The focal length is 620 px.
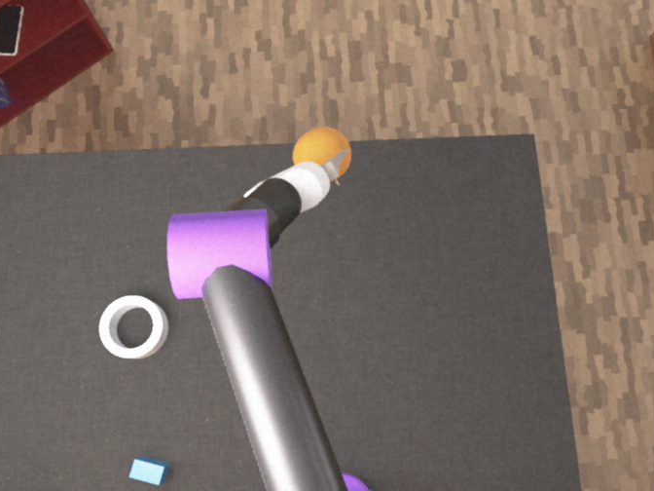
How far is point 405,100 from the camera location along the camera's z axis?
6.676 ft

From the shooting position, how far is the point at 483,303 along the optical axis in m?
1.129

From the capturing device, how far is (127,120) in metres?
1.991

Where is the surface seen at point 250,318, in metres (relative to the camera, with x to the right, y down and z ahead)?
(-0.073, 0.070, 0.594)

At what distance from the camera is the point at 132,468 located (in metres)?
1.011

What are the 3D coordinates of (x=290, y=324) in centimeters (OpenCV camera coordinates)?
(-6.6, 14.2, 111.0)

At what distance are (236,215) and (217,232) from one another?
0.030 meters

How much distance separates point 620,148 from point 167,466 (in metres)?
1.722

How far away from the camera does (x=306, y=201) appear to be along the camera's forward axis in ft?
2.491

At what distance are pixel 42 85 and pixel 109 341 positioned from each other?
50.38 inches

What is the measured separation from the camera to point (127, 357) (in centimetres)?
104.3

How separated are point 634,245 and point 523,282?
1.027 m

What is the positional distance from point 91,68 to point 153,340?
130.8 centimetres

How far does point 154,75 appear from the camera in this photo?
2.025m

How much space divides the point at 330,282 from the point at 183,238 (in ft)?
1.768

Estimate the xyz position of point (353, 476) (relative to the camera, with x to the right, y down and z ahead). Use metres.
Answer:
(0.045, 0.388, 1.037)

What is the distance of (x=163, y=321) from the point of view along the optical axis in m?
1.073

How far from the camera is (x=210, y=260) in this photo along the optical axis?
61.4cm

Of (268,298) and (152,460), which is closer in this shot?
(268,298)
